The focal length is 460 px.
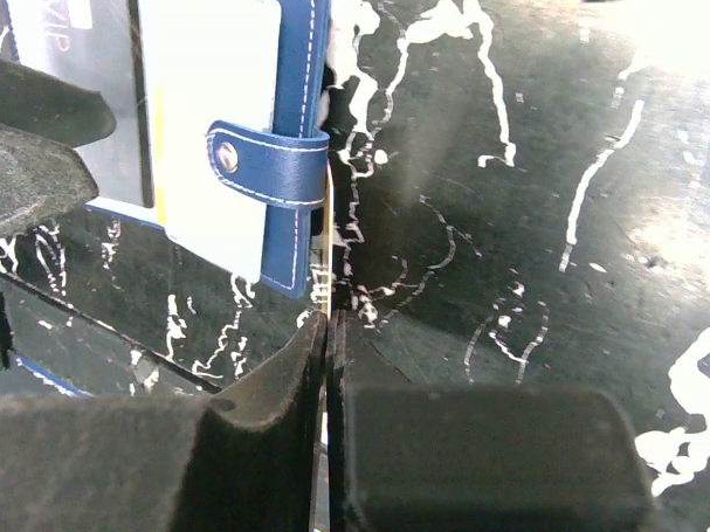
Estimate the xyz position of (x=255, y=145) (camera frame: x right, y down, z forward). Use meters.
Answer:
(-0.031, -0.037, 0.142)

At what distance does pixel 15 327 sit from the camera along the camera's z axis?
31.3 cm

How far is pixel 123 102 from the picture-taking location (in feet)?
0.600

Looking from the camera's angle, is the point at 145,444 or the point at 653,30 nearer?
the point at 145,444

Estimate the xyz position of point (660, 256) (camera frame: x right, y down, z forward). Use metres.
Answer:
(0.092, -0.003, 0.137)

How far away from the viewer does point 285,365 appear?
0.310 ft

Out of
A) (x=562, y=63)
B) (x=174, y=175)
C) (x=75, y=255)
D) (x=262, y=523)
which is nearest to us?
(x=262, y=523)

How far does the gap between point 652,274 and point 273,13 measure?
0.458ft

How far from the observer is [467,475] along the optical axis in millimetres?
31

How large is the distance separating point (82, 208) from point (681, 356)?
0.870ft

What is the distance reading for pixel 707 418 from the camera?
5.91 inches

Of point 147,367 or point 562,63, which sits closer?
point 562,63

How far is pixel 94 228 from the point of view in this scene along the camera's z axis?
0.770ft

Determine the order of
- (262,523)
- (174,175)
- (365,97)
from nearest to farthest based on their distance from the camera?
(262,523) → (365,97) → (174,175)

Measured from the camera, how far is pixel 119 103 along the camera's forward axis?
0.184 meters

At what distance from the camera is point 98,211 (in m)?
0.213

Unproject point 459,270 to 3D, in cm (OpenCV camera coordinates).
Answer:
(3.7, 0.2, 16.5)

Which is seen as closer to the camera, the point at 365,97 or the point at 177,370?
the point at 365,97

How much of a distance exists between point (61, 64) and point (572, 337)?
0.734ft

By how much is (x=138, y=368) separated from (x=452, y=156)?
0.728 ft

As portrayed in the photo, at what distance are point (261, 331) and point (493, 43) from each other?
0.497 ft

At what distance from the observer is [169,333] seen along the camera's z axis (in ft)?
0.801

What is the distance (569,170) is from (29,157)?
14.1 centimetres
